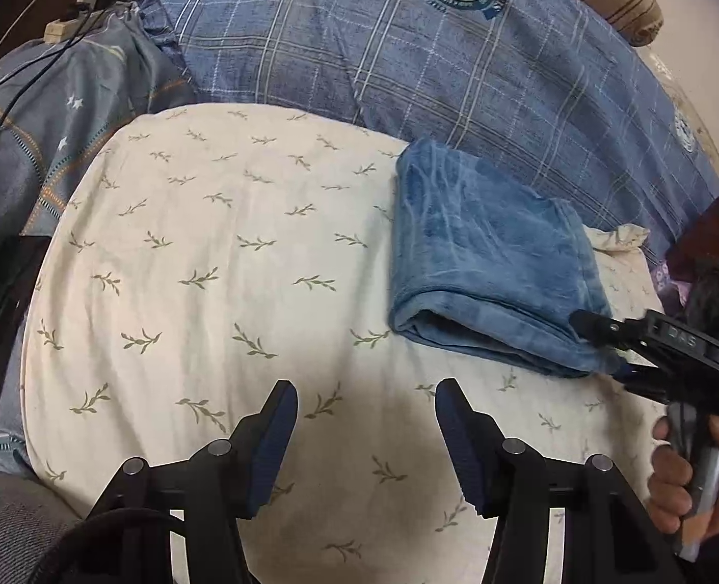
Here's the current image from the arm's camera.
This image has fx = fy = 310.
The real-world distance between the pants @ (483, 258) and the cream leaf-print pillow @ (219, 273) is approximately 19 cm.
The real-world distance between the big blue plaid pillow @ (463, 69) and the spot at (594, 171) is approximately 33 cm.
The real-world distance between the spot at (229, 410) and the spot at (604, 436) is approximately 35 cm.
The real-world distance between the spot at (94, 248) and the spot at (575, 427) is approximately 44 cm.
